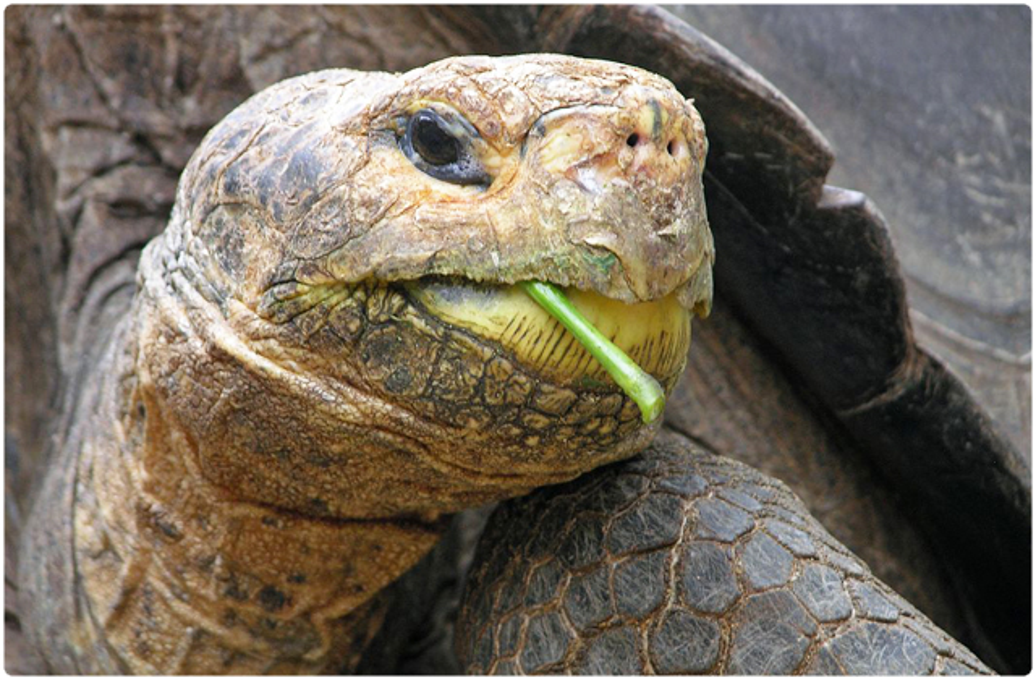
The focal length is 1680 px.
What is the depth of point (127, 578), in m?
0.511
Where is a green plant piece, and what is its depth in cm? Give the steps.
Pixel: (601, 350)
Opposite edges: (522, 282), (661, 410)
Apparent size = sqrt((661 - 522)^2 + (410 - 282)^2) = 189 px
Physical size: about 4.3 cm
Distance from the camera = focal length * physical size / apparent size = 1680 * 4.3 / 189 = 38.2 cm
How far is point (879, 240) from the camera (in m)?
0.486
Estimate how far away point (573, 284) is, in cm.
37.8
